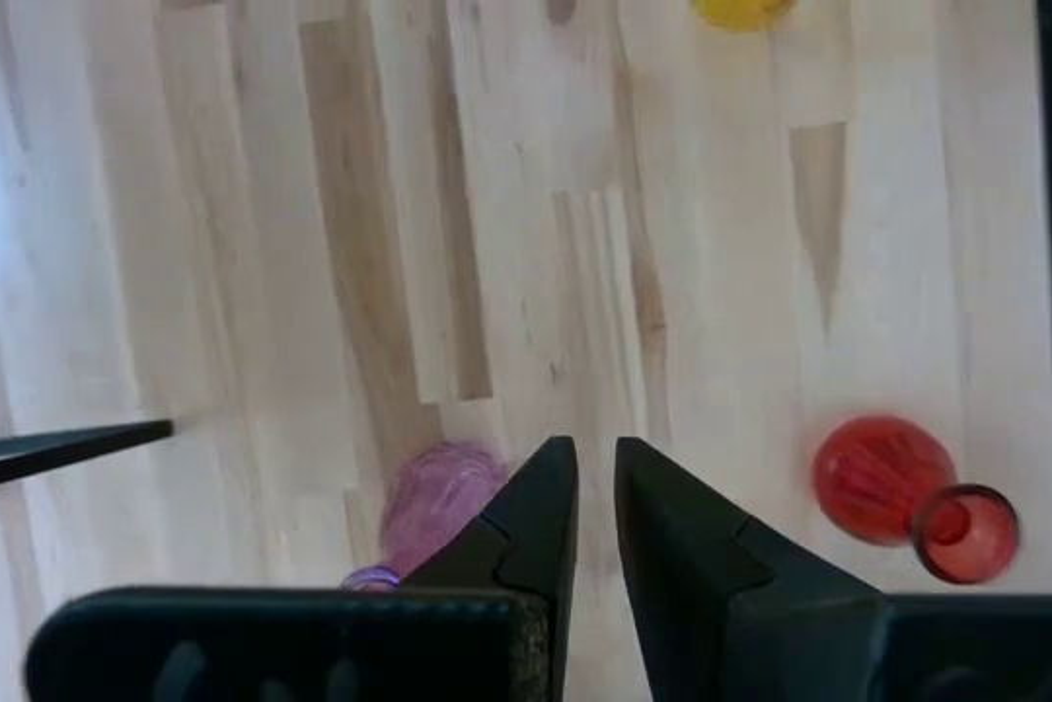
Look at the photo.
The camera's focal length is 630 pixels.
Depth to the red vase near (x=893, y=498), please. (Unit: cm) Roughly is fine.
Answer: 32
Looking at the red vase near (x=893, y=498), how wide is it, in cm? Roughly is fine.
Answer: 6
